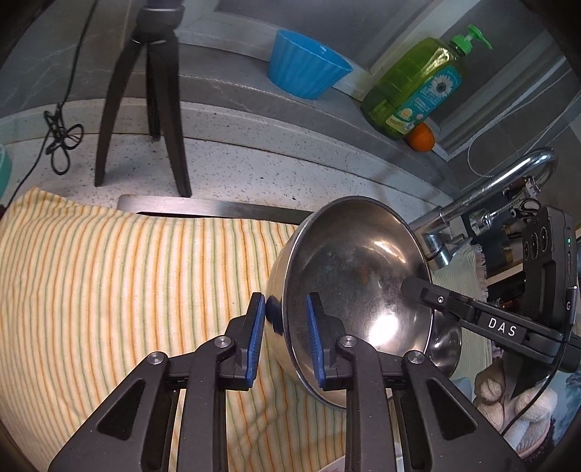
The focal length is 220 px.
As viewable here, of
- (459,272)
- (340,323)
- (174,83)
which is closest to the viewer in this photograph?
(340,323)

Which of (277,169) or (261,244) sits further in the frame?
(277,169)

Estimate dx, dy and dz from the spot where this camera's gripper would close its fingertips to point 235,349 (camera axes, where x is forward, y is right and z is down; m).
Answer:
(-0.054, -0.019, 0.006)

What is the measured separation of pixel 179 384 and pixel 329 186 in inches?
12.42

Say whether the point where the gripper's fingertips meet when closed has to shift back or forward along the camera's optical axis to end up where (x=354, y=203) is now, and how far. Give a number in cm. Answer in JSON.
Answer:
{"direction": "forward", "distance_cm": 1.9}

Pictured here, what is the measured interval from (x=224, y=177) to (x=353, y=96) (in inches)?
11.32

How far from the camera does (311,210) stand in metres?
0.288

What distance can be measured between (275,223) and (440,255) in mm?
261

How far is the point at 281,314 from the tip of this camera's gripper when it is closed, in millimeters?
33

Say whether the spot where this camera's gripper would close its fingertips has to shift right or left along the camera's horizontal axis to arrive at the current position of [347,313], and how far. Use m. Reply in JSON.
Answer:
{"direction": "right", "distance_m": 0.048}

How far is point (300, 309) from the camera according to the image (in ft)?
0.460

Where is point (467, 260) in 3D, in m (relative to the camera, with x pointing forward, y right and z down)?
(0.412, 0.442, 0.046)

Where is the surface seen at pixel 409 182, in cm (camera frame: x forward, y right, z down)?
(41.9, 26.6, -12.7)

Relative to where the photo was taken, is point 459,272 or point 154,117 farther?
point 459,272

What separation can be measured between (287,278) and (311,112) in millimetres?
243

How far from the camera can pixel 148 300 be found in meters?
0.134

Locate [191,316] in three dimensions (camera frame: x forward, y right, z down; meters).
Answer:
(0.144, -0.069, 0.055)

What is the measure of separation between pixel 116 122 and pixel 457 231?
2.451 ft

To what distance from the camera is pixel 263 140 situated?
276 millimetres

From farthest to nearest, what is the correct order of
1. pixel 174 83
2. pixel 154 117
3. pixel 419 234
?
pixel 419 234 → pixel 154 117 → pixel 174 83

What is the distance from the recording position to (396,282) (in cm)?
17.5

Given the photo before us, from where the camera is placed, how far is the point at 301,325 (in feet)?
0.454

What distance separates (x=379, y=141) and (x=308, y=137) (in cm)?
12.7

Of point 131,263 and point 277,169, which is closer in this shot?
point 131,263

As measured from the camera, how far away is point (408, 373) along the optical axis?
57 millimetres

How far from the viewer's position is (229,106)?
8.89 inches

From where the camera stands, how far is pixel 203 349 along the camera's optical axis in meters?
0.072
